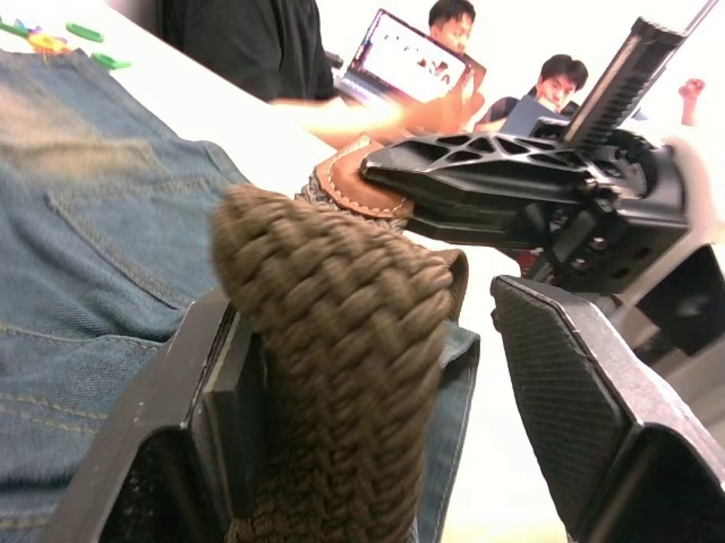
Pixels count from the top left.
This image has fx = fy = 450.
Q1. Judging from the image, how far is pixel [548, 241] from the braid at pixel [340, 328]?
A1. around 10.5 centimeters

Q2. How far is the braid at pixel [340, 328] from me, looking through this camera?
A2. around 6.2 centimeters

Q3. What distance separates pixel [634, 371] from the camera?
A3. around 6.2 centimeters

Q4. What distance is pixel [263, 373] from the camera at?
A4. around 7.0 centimeters

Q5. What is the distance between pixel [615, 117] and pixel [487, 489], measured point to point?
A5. around 20.9 centimeters

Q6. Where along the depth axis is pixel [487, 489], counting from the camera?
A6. around 25.3 centimeters

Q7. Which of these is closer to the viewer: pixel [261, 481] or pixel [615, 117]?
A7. pixel [261, 481]

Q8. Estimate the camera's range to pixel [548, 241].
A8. around 14.3 centimeters

